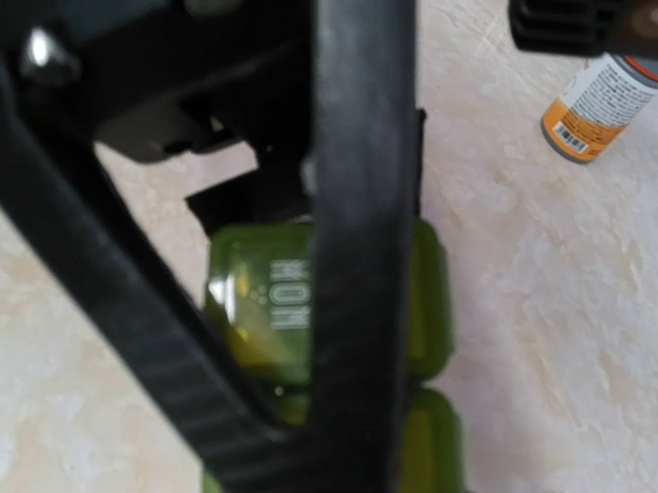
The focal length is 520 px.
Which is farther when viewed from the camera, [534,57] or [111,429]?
[534,57]

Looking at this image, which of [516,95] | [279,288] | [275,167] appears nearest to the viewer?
[279,288]

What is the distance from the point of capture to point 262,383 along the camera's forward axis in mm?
82

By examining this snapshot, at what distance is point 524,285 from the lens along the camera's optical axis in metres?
0.29

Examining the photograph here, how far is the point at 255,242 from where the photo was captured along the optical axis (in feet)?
0.29

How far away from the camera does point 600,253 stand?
328 mm

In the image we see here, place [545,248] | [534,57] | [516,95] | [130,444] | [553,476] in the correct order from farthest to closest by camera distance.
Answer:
[534,57] > [516,95] > [545,248] > [553,476] > [130,444]

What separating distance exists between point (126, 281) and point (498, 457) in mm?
226

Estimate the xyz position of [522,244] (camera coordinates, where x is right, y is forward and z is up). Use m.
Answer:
(0.122, 0.309, 0.001)

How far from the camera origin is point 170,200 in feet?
0.84

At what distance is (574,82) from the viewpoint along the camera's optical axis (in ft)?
1.13

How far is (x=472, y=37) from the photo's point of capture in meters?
0.43

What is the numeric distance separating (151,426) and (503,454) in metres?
0.16

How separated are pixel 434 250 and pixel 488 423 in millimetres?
184

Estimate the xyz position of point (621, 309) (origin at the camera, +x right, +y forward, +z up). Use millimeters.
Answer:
(190, 306, -40)

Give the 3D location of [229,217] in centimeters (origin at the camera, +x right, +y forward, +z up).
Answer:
(-2.5, 13.9, 0.8)

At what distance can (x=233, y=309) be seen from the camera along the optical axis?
0.08m

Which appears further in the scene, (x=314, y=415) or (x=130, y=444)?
(x=130, y=444)

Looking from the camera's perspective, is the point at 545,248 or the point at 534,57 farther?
the point at 534,57

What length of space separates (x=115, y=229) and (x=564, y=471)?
0.26 m

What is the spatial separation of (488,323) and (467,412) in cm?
5.3

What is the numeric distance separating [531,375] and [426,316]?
207 mm

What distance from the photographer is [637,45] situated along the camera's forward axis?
10.1 centimetres
